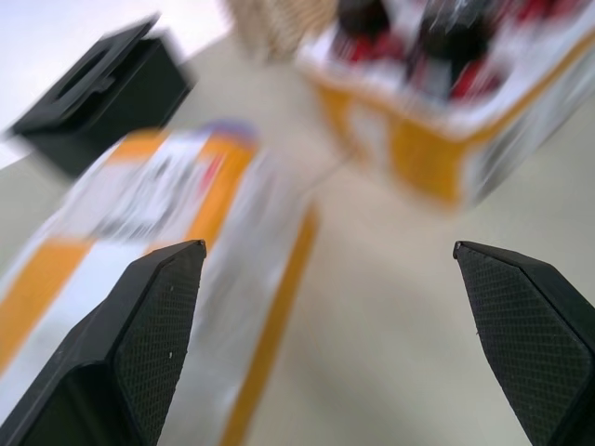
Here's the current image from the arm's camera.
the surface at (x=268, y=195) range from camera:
25.1 cm.
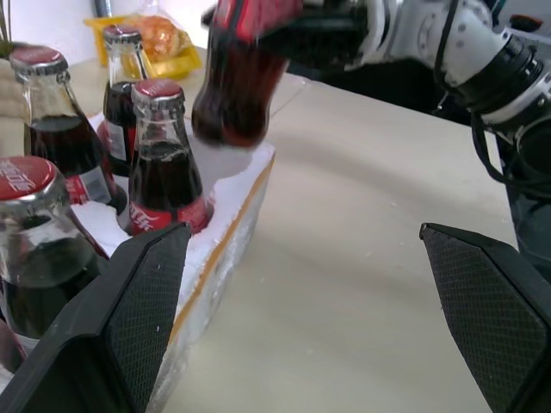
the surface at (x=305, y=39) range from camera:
19.9 cm.
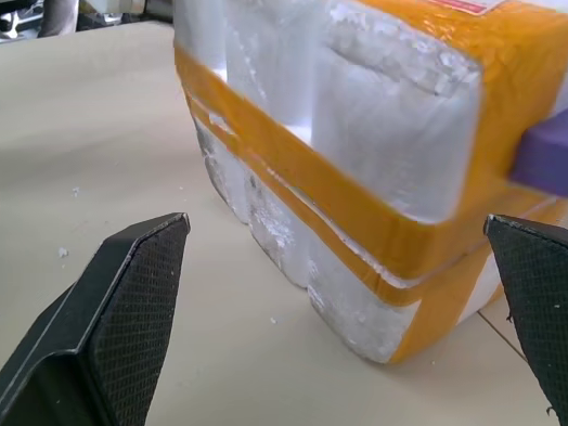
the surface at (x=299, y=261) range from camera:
28.7 cm.
